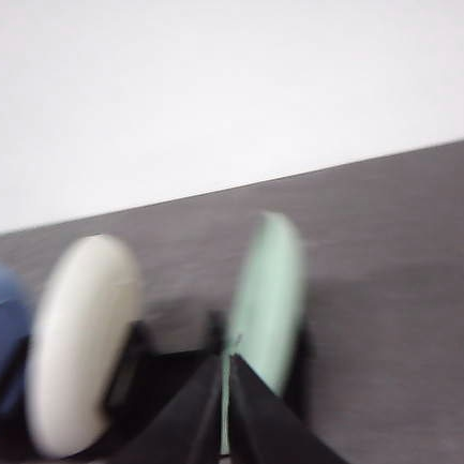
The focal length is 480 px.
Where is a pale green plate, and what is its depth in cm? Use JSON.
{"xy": [266, 300], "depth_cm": 31.0}
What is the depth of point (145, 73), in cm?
71.9
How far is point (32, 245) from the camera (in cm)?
88.4
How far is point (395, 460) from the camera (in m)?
0.372
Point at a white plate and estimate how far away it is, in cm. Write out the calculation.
Position in the image: (80, 341)
Edges: (46, 454), (111, 236)
Size in pixels = √((111 - 46)² + (454 - 236)²) = 227 px
Real size ≈ 18.8 cm
Depth = focal length × real size / size in pixels = 480 × 18.8 / 227 = 39.8 cm
